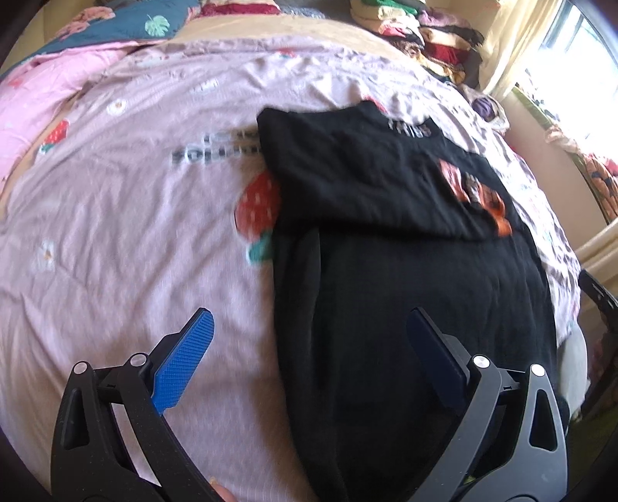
Camera distance of the spot at pixel <500, 241>?
25.1 cm.
What depth would a depth sensor at the camera report for the spot at pixel <353, 304>?
16.2 cm.
Estimate the camera's range to the spot at pixel <274, 127>.
22.8 cm.
Under 32 cm from the camera, the spot at pixel <254, 162>?
Yes.
Camera distance of the spot at pixel <230, 289>?
16.1 cm.
Please give distance of the spot at pixel <148, 156> from the spot at pixel <353, 304>.
25.0 cm.
How far is the spot at pixel <500, 241> located from the spot at pixel <230, 289>?
33.6 cm.
Measure the spot at pixel <274, 127> to the spot at pixel <254, 162>, straight line.
4.5 cm.
